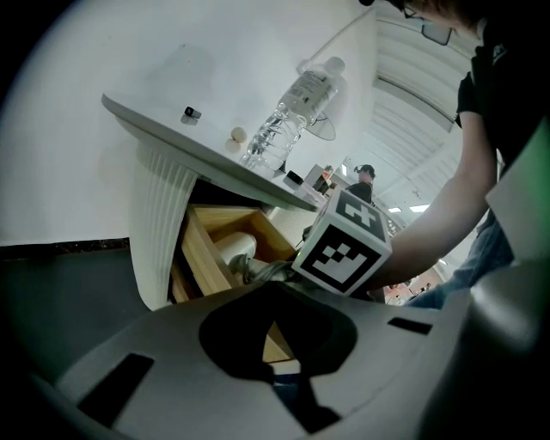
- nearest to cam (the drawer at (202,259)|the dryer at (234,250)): drawer
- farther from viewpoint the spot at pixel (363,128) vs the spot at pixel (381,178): spot at pixel (381,178)
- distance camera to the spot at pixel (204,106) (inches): 15.6
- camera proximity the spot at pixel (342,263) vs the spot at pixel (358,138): spot at pixel (342,263)
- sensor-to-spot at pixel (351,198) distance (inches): 4.8
